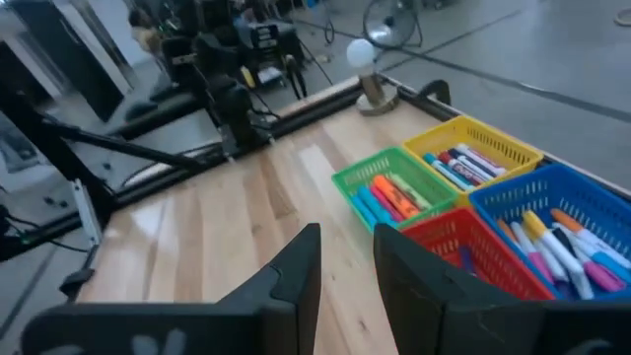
[INFO] gripper approach distance the green basket near (390, 161): 37.7 cm.
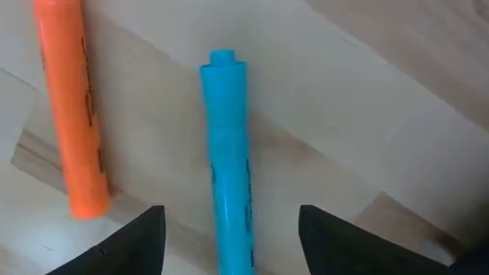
[INFO] gripper approach distance the blue marker near (223, 73): 2.4 cm.
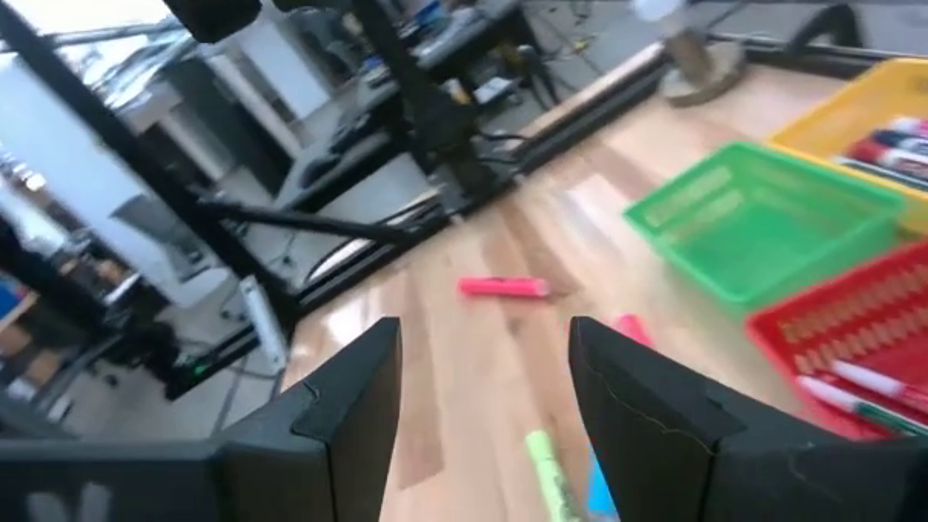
[INFO] gripper approach distance the pale yellow-green marker near (556, 496): 14.1 cm.
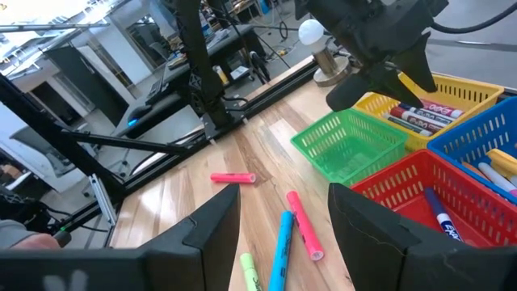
[INFO] gripper approach distance the blue marker near (279, 272): 14.8 cm.
